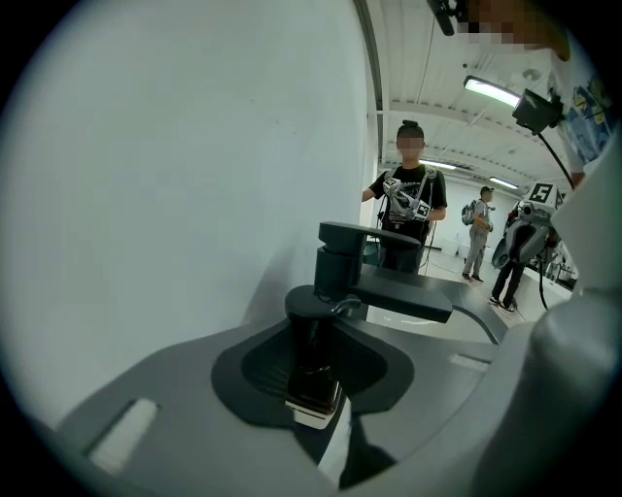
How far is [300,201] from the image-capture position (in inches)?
6.78

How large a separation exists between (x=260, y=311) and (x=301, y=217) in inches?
4.65

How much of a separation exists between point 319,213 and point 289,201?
9.0cm

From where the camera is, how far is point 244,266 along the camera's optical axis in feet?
0.36

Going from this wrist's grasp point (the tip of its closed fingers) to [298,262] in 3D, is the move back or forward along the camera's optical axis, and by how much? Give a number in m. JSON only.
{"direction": "forward", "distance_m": 0.088}

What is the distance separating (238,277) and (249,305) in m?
0.03

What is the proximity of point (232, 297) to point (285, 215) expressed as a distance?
92mm

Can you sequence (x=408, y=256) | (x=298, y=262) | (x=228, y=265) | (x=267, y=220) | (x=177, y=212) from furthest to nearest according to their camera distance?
(x=408, y=256), (x=298, y=262), (x=267, y=220), (x=228, y=265), (x=177, y=212)

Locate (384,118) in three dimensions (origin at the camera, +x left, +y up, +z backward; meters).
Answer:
(-1.241, 2.200, -1.868)

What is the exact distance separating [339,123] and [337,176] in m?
0.12

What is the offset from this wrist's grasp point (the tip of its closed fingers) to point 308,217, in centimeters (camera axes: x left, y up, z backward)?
(1.2, 9.4, -8.9)

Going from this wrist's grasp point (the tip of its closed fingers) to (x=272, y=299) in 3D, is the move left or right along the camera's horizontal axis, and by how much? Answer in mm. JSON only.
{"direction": "left", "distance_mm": 51}

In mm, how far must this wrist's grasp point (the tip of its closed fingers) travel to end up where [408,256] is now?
970

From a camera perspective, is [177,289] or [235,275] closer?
[177,289]

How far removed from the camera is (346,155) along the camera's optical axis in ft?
1.16

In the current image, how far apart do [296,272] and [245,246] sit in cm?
10.0

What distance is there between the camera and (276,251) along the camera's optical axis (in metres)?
0.15

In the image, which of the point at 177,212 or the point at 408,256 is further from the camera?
the point at 408,256

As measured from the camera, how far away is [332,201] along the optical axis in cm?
29.4

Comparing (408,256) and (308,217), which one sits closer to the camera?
(308,217)

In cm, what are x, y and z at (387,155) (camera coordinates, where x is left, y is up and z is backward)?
(-216.6, 263.0, -352.7)

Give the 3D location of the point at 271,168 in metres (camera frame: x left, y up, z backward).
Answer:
(0.035, 0.069, -0.117)

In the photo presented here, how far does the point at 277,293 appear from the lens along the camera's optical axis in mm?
161

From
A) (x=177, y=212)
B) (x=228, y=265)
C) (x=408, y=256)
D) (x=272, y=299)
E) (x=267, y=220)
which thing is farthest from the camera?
(x=408, y=256)

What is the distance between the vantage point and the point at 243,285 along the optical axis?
11.1cm

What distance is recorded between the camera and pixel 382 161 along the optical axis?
3872 mm

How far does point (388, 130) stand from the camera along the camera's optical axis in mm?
2422
